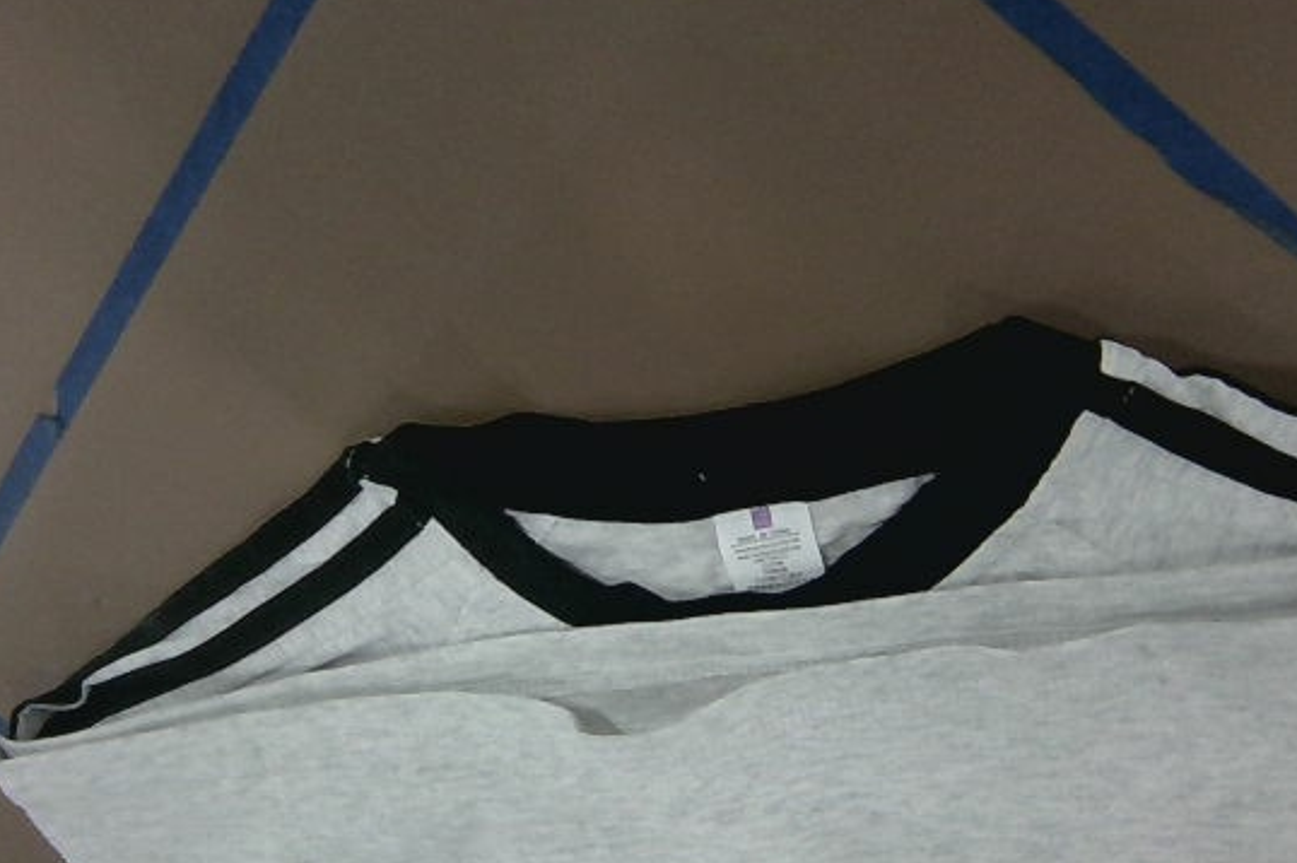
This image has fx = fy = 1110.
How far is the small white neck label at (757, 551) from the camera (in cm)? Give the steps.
Actual size ≈ 2.5 cm
Endpoints: (724, 561), (815, 536)
Apparent size = √((815 − 724)² + (561 − 536)²) = 94 px
Depth = focal length × actual size ÷ apparent size = 1110 × 2.5 ÷ 94 = 29.5 cm
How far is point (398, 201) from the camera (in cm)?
28.8
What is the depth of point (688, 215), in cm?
27.3
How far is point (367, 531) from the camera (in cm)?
32.0
